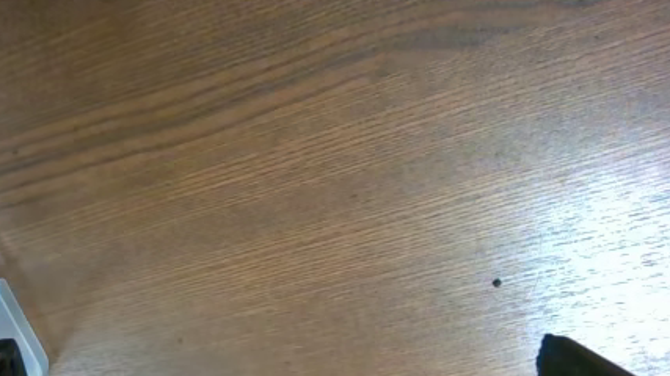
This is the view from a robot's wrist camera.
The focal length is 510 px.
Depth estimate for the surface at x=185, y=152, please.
25.5 centimetres
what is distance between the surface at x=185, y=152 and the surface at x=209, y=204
3.0 centimetres
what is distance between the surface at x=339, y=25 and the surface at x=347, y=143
5.6 centimetres
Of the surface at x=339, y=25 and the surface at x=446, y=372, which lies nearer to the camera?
the surface at x=339, y=25
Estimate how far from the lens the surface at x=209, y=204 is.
26.4 centimetres
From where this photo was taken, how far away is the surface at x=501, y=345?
29.4 centimetres
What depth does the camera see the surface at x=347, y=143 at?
25.6 centimetres
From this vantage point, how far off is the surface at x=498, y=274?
28.1 centimetres
